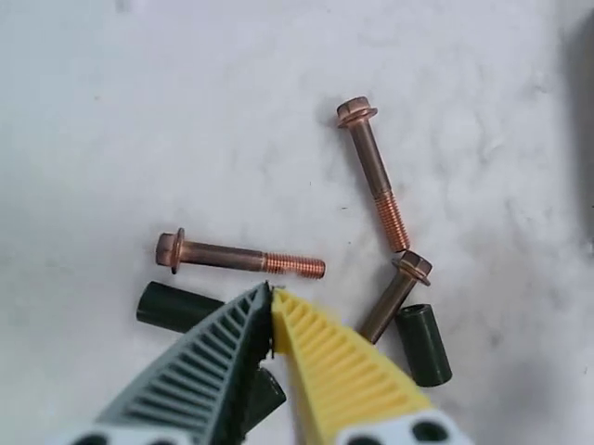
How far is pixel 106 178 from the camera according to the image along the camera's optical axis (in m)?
0.20

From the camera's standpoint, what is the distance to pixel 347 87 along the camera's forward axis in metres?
0.21

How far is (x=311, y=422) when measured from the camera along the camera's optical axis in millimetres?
84

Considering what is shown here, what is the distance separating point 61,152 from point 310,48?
132 millimetres

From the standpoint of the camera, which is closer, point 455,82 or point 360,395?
point 360,395

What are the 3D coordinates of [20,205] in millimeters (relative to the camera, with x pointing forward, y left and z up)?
(197, 130, 10)

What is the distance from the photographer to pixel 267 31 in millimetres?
214

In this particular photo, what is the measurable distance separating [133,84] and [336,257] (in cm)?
13.0

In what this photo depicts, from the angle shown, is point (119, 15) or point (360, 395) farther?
point (119, 15)

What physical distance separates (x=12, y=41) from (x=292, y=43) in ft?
0.46

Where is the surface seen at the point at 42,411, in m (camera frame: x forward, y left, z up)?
(0.188, 0.115, -0.083)

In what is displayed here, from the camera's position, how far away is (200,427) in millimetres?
80

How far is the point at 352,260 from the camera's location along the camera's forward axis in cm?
20.3

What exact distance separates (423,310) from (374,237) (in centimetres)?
4.0

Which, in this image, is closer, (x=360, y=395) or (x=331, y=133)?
(x=360, y=395)

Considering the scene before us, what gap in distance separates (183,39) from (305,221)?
4.35 inches

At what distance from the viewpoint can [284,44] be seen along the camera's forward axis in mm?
214

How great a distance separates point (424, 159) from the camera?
21.0 centimetres

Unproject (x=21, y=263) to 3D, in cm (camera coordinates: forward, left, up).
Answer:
(19.5, 12.8, -1.8)

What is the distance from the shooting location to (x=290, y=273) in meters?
0.20

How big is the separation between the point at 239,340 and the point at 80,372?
0.13 m
